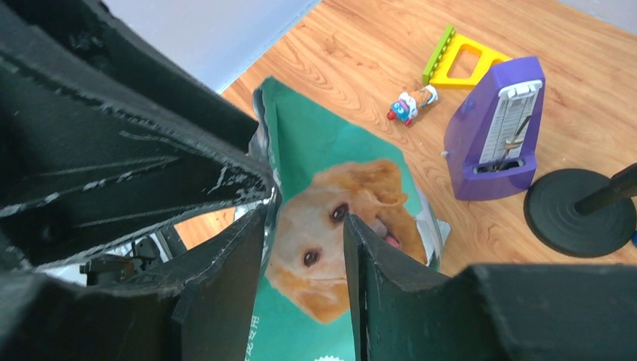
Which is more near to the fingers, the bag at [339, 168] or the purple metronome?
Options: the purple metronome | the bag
the bag
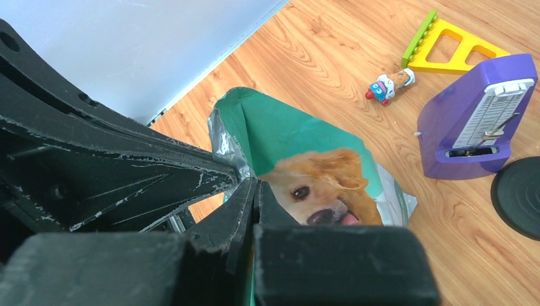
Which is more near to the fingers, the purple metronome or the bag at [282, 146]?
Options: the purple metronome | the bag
the bag
